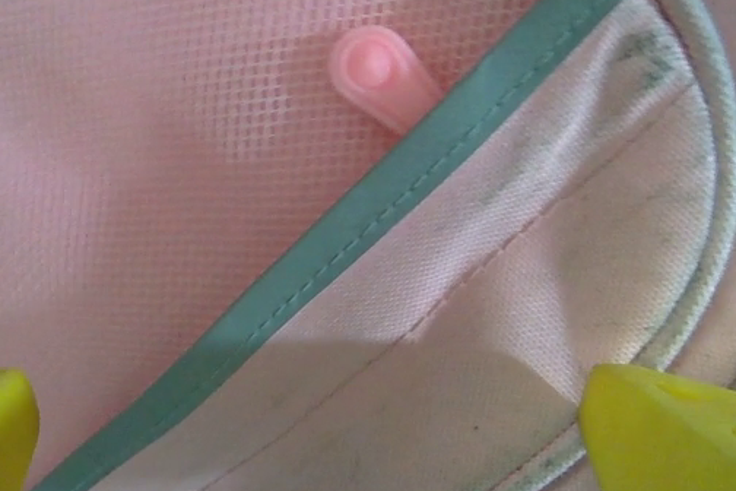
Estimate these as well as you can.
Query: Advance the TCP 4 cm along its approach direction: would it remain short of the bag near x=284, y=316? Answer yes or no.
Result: No.
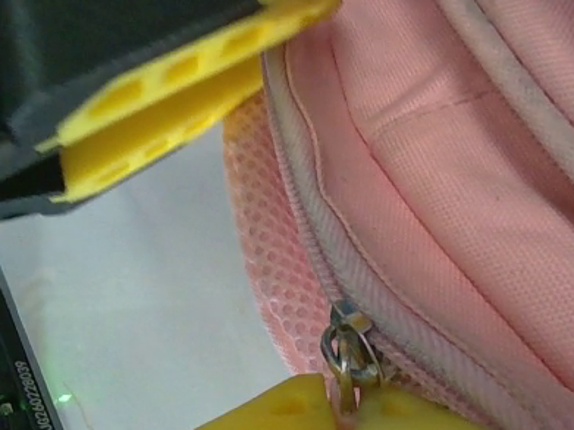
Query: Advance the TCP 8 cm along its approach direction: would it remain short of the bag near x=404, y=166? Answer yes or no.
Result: No.
